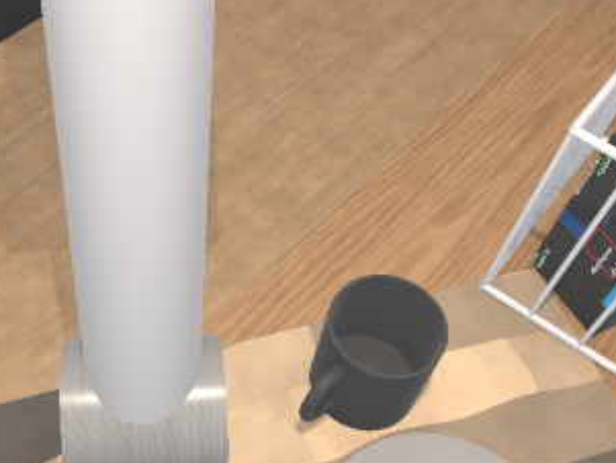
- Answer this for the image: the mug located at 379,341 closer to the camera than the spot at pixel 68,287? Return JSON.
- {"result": true}
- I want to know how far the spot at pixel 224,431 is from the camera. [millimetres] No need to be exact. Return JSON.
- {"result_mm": 513}
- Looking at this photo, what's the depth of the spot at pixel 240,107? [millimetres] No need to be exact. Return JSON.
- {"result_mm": 1826}
